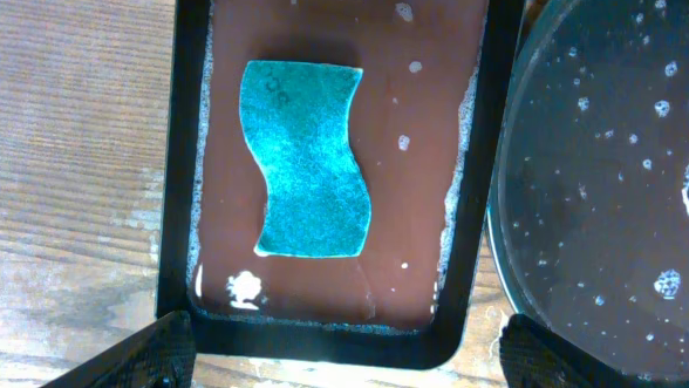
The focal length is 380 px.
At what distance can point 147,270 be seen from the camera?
25.7 cm

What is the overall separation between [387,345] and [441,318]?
0.042 metres

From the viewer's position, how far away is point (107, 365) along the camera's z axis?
0.065 m

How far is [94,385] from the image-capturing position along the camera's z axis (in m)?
0.060

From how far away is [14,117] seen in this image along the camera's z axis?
23.7cm

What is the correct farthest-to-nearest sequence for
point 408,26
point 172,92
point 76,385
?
point 408,26, point 172,92, point 76,385

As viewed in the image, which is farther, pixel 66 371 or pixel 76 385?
pixel 66 371

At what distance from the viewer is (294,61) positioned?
238mm

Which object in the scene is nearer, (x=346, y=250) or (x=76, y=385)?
(x=76, y=385)

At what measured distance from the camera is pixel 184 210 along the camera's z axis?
0.779 feet

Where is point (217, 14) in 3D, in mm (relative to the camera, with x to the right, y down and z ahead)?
(-76, -108, 230)

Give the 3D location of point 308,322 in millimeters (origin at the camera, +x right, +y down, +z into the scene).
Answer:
(-25, 90, 264)

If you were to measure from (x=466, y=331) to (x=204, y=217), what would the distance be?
205 mm

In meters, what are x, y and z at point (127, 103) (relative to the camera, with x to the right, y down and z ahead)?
(-0.137, -0.057, 0.240)

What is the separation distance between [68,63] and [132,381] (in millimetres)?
239

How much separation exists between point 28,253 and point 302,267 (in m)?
0.180

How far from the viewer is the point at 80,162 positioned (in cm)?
24.3

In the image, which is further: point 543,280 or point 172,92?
point 543,280

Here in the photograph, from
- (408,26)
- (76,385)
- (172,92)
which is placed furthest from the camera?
(408,26)

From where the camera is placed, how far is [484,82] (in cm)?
24.4

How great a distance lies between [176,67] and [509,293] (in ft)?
0.829

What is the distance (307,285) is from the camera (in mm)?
261

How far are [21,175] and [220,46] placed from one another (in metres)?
0.152
